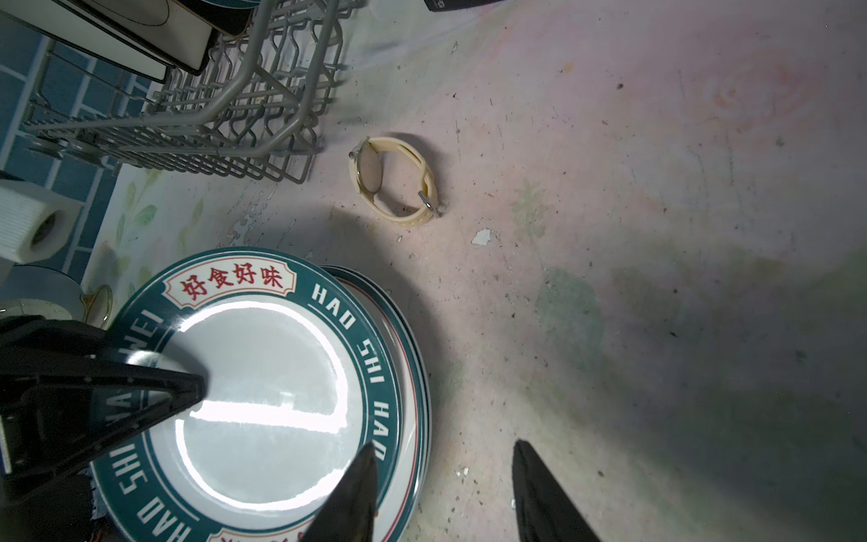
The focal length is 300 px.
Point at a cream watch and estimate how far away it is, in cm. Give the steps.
Position in the image: (365, 164)
Edge pixels: (361, 141), (429, 219)
Size in pixels = √((429 - 361)² + (219 - 141)²) = 103 px
Real size ≈ 6.9 cm
Distance from the camera = focal length × real size / size in pixels = 300 × 6.9 / 103 = 20.1 cm
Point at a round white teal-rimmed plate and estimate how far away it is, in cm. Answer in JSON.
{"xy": [233, 473], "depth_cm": 18.3}
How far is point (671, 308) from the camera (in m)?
0.143
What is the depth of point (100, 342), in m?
0.173
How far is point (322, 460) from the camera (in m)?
0.175
